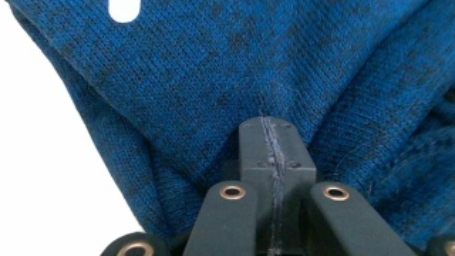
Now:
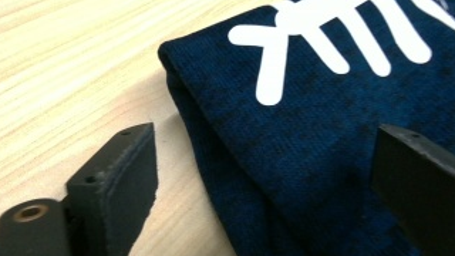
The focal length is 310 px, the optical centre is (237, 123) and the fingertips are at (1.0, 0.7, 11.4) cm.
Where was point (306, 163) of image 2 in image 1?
[171, 86]
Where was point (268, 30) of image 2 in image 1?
out of view
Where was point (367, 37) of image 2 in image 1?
out of view
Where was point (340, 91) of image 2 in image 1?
out of view
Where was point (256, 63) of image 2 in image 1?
out of view
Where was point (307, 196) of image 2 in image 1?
[178, 124]
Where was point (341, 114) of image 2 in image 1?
[211, 24]
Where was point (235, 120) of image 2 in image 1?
[85, 45]
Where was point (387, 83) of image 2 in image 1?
out of view
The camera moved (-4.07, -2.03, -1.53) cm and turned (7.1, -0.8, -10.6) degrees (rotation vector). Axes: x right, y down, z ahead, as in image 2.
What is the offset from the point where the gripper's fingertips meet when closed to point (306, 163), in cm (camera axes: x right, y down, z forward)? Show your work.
Same point in image 1: (171, 86)
Lens distortion: small
Corrected for the turn = (171, 86) rotated by (-7.1, 0.8, 10.6) degrees = (180, 113)
Shift in x = 180 - 306 = -126 px
Pixels from centre = 180 - 237 = -57 px
Depth = (focal length × move right - pixels from centre × move ahead) / shift = (310 × (-4.07) - (-57) × (-1.53)) / (-126) = (-1261.7 - 87.21) / (-126) = -1348.91 / (-126) = 10.7 cm
Right of the camera = (x - centre x) × depth / focal length = (306 - 237) × 10.7 / 310 = 2.4 cm
Down from the camera = (y - centre y) × depth / focal length = (163 - 123) × 10.7 / 310 = 1.4 cm
From the fingertips = (right, down, depth) - fingertips = (2.4, 1.4, 10.7) - (1.0, 0.7, 11.4) = (1.4, 0.7, -0.7) cm
Would closing now pinch that exact spot? yes
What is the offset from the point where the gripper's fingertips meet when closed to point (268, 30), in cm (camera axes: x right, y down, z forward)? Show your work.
Same point in image 1: out of view, so can't triangulate
Estimated depth ≈ 12.7 cm
Right of the camera = (x - centre x) × depth / focal length = (268 - 237) × 12.7 / 310 = 1.3 cm
Down from the camera = (y - centre y) × depth / focal length = (30 - 123) × 12.7 / 310 = -3.8 cm
From the fingertips = (right, down, depth) - fingertips = (1.3, -3.8, 12.7) - (1.0, 0.7, 11.4) = (0.3, -4.5, 1.3) cm
Would closing now pinch that exact spot? no
